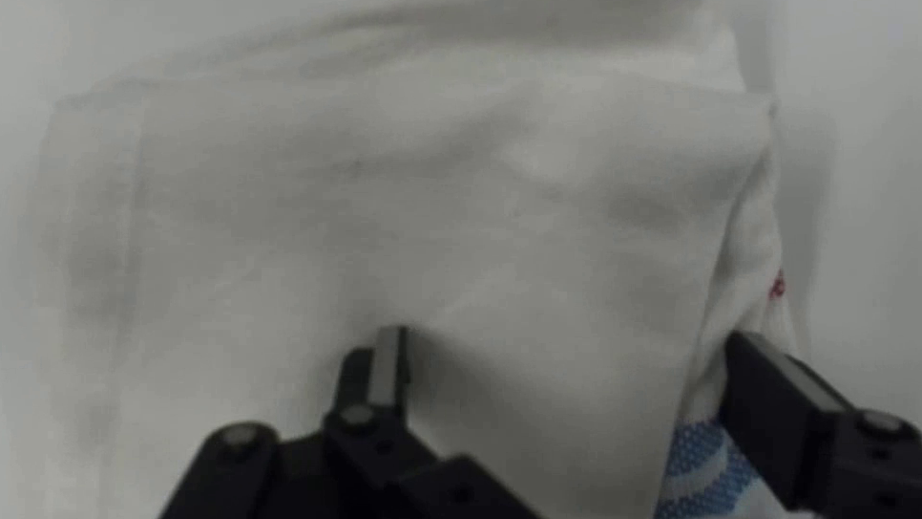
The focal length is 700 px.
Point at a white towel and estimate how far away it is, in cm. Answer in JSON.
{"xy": [456, 161], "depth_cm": 15.7}
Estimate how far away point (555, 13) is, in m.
0.15
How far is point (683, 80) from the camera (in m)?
0.15
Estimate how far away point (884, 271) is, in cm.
17.4
